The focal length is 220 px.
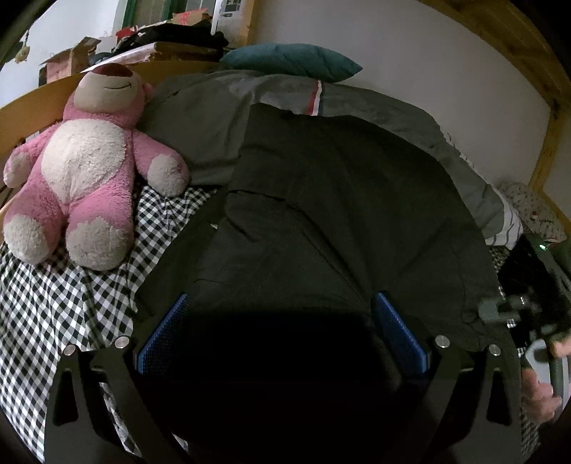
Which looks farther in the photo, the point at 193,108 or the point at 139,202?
the point at 193,108

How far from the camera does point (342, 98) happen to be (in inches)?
18.46

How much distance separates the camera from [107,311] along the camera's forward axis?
14.4cm

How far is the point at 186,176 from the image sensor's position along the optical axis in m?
0.296

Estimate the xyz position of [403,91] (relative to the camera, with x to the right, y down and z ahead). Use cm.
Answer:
(57.4, -70.3, 77.5)

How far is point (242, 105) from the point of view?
33.1 centimetres

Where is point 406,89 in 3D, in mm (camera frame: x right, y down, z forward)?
(591, -715, 763)

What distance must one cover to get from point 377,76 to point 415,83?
0.658 ft

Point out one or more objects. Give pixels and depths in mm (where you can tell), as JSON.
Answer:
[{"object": "pink plush bear", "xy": [85, 168]}, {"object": "black-and-white checkered sheet", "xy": [46, 303]}, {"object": "teal pillow", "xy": [289, 60], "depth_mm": 498}, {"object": "large dark garment", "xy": [338, 221]}, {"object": "grey quilt", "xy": [214, 111], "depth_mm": 318}]

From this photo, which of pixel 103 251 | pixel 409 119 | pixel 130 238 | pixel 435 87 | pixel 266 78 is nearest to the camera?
pixel 103 251

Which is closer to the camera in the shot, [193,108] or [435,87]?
[193,108]

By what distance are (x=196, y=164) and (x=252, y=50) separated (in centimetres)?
46.9

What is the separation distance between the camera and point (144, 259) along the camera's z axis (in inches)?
7.68

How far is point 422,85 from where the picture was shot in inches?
28.44

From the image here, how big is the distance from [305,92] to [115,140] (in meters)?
0.402

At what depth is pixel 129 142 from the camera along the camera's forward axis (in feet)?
0.766

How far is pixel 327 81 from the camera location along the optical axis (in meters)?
0.577

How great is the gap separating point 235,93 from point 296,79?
0.768ft
